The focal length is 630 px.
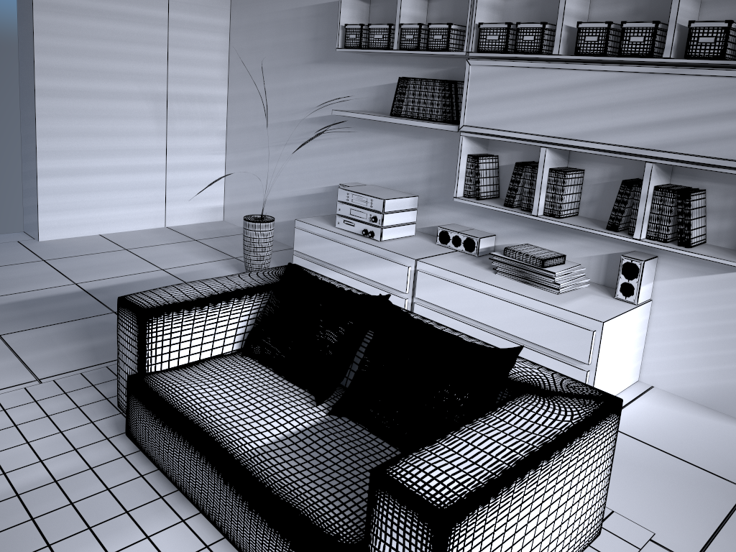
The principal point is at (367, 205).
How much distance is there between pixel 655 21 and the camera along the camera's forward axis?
2.86m

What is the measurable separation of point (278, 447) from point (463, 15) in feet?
9.53

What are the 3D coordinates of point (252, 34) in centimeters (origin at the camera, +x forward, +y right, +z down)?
(556, -101, -150)

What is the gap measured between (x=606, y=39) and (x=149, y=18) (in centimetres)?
379

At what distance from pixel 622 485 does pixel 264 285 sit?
162cm

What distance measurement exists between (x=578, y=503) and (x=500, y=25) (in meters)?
2.44

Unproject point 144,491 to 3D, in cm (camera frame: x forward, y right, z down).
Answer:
(217, -77, 98)

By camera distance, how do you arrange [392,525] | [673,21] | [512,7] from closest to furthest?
[392,525], [673,21], [512,7]

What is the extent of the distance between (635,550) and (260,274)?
1763mm

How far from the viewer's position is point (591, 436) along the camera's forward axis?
181 centimetres

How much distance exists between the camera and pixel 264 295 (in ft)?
8.86

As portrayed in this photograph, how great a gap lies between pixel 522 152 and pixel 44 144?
11.8 ft

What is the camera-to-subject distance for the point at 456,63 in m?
4.02

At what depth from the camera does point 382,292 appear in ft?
12.6

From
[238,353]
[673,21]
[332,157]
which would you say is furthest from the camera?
[332,157]

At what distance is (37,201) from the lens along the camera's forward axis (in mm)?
4937

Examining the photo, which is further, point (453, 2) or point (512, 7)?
point (453, 2)

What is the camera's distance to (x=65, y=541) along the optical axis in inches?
75.7

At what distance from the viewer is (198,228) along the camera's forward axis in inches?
228

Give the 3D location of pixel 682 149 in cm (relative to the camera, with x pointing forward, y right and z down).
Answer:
(281, 140, -25)

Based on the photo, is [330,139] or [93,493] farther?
[330,139]

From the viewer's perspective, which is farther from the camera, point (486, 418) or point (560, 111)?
point (560, 111)

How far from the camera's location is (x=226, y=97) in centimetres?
592
